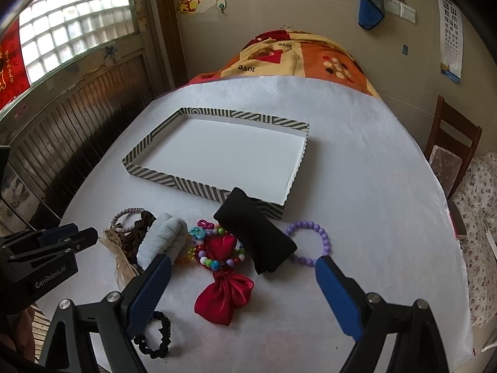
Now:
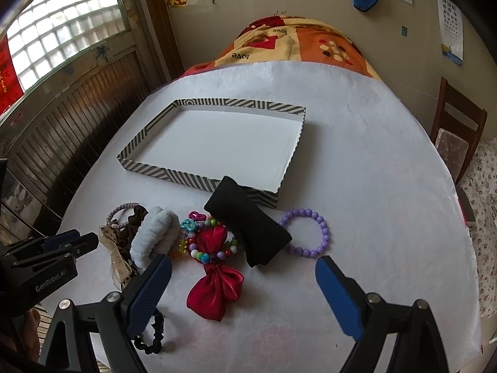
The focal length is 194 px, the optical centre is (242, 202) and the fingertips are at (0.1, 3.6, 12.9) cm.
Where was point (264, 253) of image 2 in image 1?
[274, 261]
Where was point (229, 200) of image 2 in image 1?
[239, 210]
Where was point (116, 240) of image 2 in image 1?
[121, 244]
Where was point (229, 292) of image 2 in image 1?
[238, 298]
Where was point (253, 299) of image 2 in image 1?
[259, 305]
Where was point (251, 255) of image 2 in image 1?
[260, 263]
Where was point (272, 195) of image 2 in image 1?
[279, 207]
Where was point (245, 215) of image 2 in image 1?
[254, 225]
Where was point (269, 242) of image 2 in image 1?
[277, 251]
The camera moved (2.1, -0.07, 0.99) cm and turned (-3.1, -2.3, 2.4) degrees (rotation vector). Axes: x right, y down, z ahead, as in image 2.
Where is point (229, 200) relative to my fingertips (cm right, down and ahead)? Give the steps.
In image 1: (239, 210)
Lens distortion: small
Corrected for the turn = (239, 210) rotated by (3.1, 2.3, -2.4) degrees = (247, 199)
Parallax in x = 247 − 229 = 18 px
Pixels from centre = 247 − 242 = 5 px
Depth = (focal length × move right − pixels from centre × move ahead) / parallax = (194 × 2.1 − 5 × 0.99) / 18 = (407.4 − 4.95) / 18 = 402.45 / 18 = 22.4 cm
Right of the camera = (x − centre x) × depth / focal length = (229 − 242) × 22.4 / 194 = -1.5 cm
Down from the camera = (y − centre y) × depth / focal length = (200 − 202) × 22.4 / 194 = -0.2 cm
Offset = (right, down, depth) − fingertips = (-1.5, -0.2, 22.4) − (0.1, 3.6, 12.9) = (-1.6, -3.8, 9.5) cm
Would closing now pinch that exact spot? no
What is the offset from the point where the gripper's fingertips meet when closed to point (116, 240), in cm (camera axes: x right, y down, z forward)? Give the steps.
In image 1: (121, 244)
Lens distortion: too large to triangulate
Estimated depth ≈ 24.2 cm
Right of the camera ≈ -18.8 cm
Down from the camera ≈ 5.6 cm
Offset = (right, down, depth) − fingertips = (-18.8, 5.6, 24.2) − (0.1, 3.6, 12.9) = (-18.9, 2.0, 11.3) cm
Would closing now pinch that exact spot? no
